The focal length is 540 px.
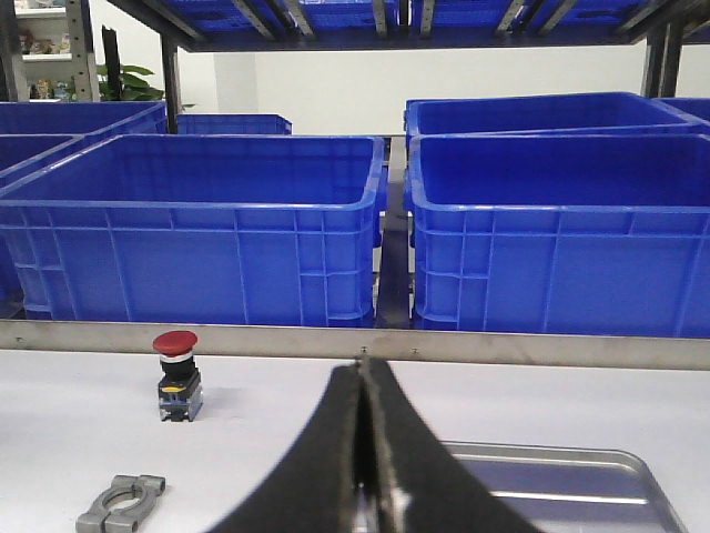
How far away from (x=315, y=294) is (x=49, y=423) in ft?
0.911

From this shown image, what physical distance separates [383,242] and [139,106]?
2.165 ft

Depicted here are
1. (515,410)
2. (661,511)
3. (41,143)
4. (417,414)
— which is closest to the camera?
(417,414)

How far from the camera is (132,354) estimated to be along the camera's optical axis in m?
0.631

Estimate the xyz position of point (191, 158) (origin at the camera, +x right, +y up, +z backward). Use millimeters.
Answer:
(-251, 150, -861)

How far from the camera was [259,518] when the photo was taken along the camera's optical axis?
6.4 centimetres

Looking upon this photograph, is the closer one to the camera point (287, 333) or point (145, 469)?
point (145, 469)

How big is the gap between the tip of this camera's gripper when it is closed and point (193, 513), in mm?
336

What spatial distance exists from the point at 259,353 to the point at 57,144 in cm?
52.1

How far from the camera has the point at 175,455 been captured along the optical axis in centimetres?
45.5

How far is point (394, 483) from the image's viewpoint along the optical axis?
0.234 ft

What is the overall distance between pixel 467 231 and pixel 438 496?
496mm

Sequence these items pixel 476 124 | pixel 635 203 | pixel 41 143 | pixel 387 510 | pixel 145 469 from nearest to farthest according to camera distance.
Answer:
pixel 387 510 → pixel 145 469 → pixel 635 203 → pixel 41 143 → pixel 476 124

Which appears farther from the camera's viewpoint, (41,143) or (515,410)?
(41,143)

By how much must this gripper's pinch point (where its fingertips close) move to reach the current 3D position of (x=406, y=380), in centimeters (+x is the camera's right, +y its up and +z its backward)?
(5.4, -9.8, -44.7)

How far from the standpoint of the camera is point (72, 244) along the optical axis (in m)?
0.603

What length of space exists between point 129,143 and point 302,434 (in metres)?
0.867

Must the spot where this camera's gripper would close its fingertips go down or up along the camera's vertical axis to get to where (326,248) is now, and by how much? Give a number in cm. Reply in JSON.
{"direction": "up", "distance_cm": 3.8}

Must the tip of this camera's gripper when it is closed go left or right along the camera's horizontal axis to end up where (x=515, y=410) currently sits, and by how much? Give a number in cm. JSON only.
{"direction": "right", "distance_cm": 14.9}

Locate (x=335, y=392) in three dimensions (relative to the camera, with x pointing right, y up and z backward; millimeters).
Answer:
(-3, -25, -98)

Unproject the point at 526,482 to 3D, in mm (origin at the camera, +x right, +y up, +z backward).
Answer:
(132, -172, -414)

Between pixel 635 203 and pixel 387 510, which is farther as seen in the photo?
pixel 635 203

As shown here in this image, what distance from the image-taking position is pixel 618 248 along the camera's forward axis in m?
0.542

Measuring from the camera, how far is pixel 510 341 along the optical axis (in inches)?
23.15

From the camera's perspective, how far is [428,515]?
6.4cm

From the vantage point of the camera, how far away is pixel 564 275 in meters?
0.561

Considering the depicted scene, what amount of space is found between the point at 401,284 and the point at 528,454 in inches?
11.38
